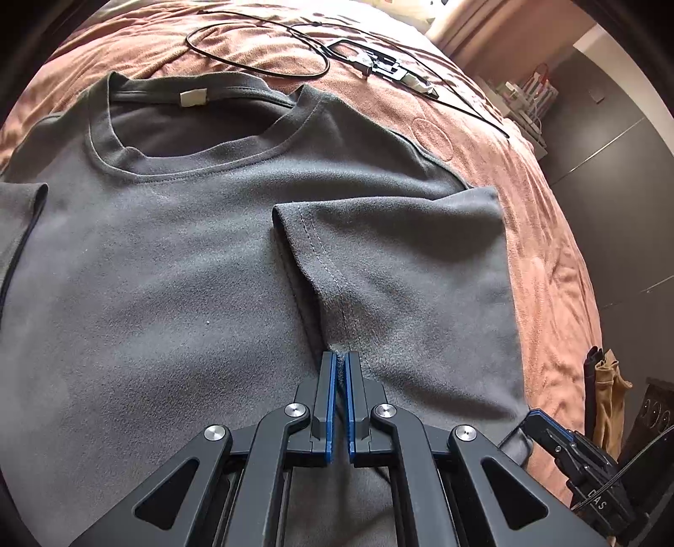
Quick check: how far is the grey T-shirt at x=176, y=261 from the point at x=417, y=368?

Around 5.3 inches

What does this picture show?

A two-fingered gripper is positioned over a grey top with folded sleeves, spread on a bed with a pinkish-orange cover, with black cables lying behind it.

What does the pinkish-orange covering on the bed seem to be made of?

It seems to be made of soft, wrinkled fabric.

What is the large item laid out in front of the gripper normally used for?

It is normally worn on the upper body as clothing.

Report the depth value at the grey T-shirt at x=176, y=261.

Around 4.3 inches

